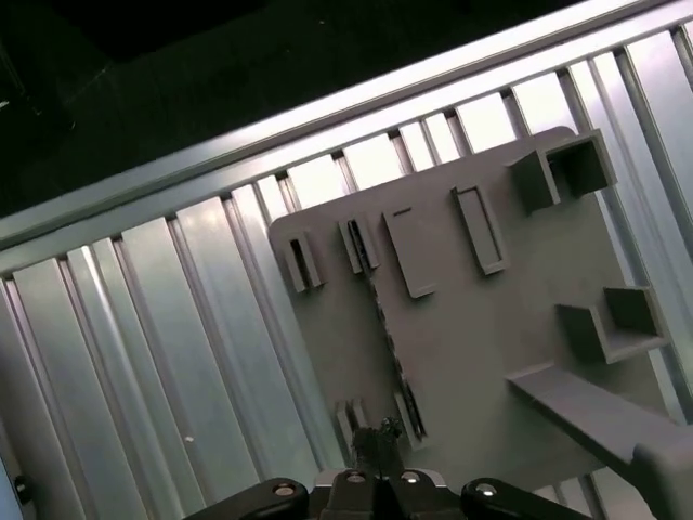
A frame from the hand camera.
> The ram at x=392, y=359 closer than 50 cm to the lens?
yes
> If I'm looking through this camera, how far away is the spot at x=435, y=284 in cm?
roughly 26.5 cm
> Depth to the spot at x=146, y=384, please. (Unit: cm)
roughly 28.4 cm
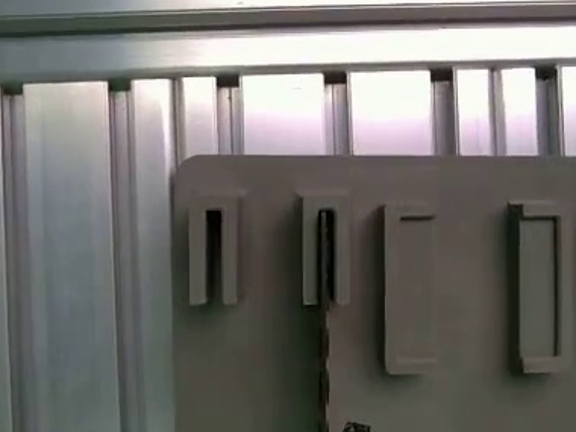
> The spot at x=199, y=143 closer than 16 cm to the lens?
no
> If I'm looking through this camera, how far away is the spot at x=516, y=152 in cm?
roughly 22.1 cm
> Depth to the spot at x=469, y=21, please. (Unit: cm)
roughly 22.2 cm
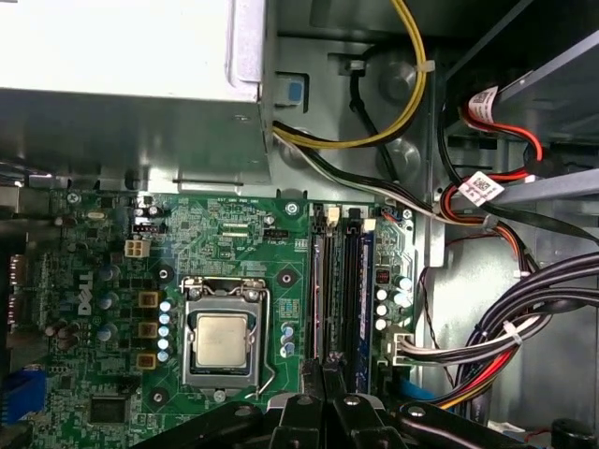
> The processor at x=222, y=342 closer than 36 cm to the lens?
yes
> If I'm looking through this camera, how far away is the spot at x=215, y=312 in cm?
roughly 22.3 cm
> Depth to the spot at x=277, y=331, please. (Unit: cm)
roughly 23.0 cm
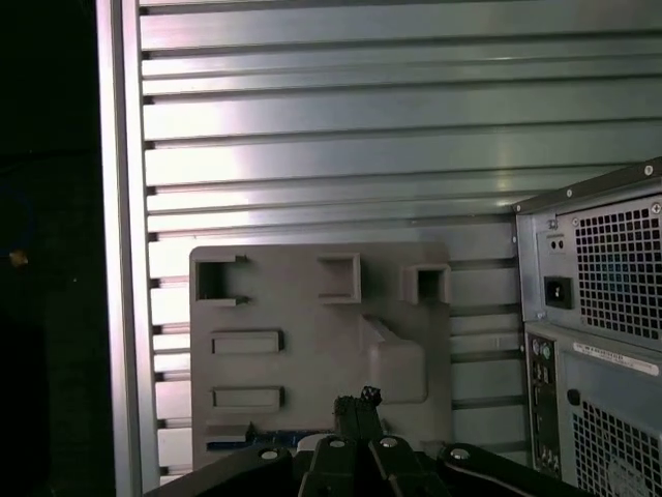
> The grey holder tray at x=309, y=310 closer than 58 cm to the lens?
yes
> If I'm looking through this camera, how far away is the big raised block at x=399, y=361 in cm?
roughly 20.5 cm
> Depth to the spot at x=83, y=312, please. (Unit: cm)
roughly 115.0 cm
